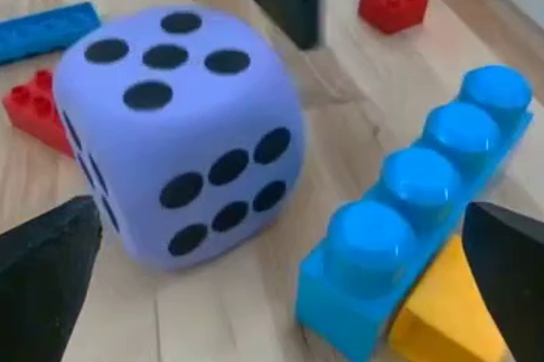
If the picture were rotated 90 degrees to the right, would the die @ (x=182, y=132) sit above or below the blue block @ (x=421, y=210)? above
If a level laser beam moves downward across the image from its top, which of the die @ (x=182, y=132) or the blue block @ (x=421, y=210) does it cross first? the die
Suppose a calibration error shifted a marker from the blue block @ (x=421, y=210) to the die @ (x=182, y=132). In which direction is the shift, left or right? left
